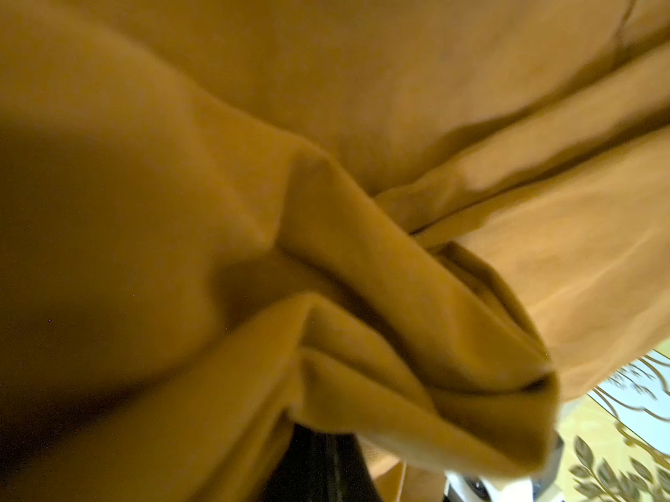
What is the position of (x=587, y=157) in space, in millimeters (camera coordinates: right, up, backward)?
(80, 28, -94)

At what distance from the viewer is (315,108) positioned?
62 mm

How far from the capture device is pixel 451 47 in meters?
0.064

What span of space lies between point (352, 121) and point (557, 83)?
58 millimetres

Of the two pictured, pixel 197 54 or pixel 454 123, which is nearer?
pixel 197 54

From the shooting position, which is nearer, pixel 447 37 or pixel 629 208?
pixel 447 37

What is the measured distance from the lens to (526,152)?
0.084 m

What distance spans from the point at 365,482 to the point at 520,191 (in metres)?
0.085

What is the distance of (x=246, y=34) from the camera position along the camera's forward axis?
0.168 ft

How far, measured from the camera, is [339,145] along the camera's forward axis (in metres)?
0.069

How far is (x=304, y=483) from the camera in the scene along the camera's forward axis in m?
0.062

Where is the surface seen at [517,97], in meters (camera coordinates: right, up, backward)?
(0.048, 0.038, -0.076)

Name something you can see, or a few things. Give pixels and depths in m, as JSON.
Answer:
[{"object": "pants", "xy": [435, 130], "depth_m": 0.074}]

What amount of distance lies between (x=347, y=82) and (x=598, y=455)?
28.93 inches

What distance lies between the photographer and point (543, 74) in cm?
7.5

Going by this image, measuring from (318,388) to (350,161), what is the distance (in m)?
0.055

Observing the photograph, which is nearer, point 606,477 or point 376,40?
point 376,40

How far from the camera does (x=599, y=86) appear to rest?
0.267 ft
